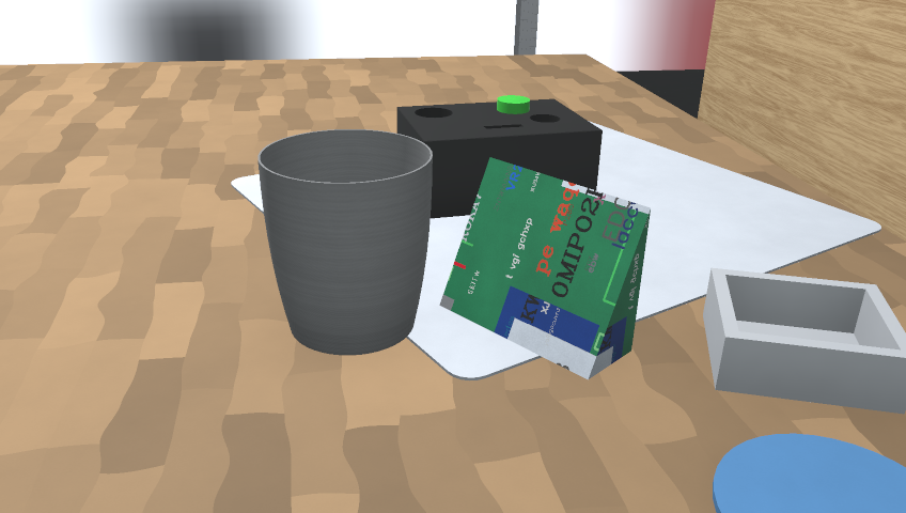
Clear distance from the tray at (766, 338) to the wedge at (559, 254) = 1.8 inches
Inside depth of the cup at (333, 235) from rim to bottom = 4.0 inches
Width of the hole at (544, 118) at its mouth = 1.0 inches
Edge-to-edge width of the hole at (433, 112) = 1.3 inches
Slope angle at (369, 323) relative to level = 81°
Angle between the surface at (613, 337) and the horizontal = 90°
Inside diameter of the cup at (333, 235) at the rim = 3.6 inches
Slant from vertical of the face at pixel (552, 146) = 0°
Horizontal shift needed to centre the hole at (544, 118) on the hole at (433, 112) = 3.7 inches
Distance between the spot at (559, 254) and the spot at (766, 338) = 4.7 inches
